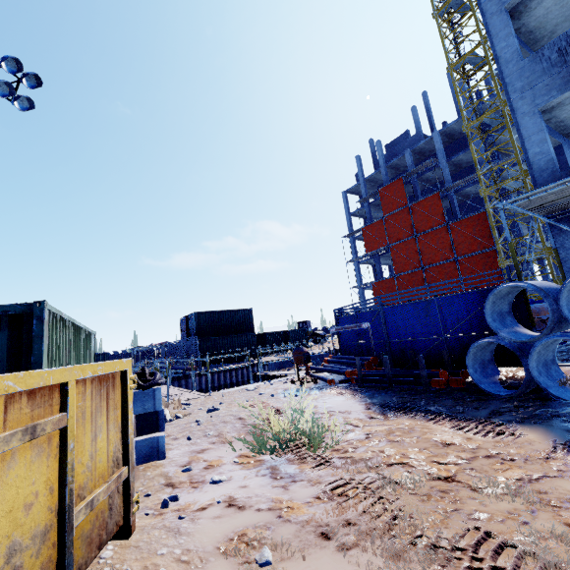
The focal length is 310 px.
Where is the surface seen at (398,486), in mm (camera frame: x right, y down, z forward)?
(1273, 2257, 3634)

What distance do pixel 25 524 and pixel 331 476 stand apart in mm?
3243

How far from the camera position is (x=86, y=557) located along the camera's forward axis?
243cm

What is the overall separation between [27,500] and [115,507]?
4.01ft

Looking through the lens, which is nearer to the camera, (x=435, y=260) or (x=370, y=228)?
(x=435, y=260)

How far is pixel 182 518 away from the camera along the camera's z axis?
3416 millimetres

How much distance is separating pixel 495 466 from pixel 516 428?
1444mm

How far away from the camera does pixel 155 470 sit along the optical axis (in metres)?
4.93

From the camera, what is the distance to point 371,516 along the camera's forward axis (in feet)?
10.2

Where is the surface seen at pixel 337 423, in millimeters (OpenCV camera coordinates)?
(1094, 2861, 6683)

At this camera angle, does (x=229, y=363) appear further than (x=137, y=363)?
No

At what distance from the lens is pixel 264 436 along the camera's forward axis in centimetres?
628

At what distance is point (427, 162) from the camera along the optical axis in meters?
36.9

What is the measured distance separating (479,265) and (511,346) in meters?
29.9

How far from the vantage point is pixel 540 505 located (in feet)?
9.95

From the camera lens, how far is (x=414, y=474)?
3.88m

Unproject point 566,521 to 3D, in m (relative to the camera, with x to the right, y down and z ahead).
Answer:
(2.42, 2.03, 2.82)

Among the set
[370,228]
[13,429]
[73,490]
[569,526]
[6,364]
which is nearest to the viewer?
[13,429]

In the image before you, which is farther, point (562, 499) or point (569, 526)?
point (562, 499)

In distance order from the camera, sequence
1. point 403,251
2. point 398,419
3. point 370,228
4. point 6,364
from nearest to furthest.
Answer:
1. point 6,364
2. point 398,419
3. point 403,251
4. point 370,228

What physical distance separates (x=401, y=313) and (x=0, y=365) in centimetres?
969

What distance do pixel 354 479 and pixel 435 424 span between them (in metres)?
2.63

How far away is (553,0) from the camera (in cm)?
1093
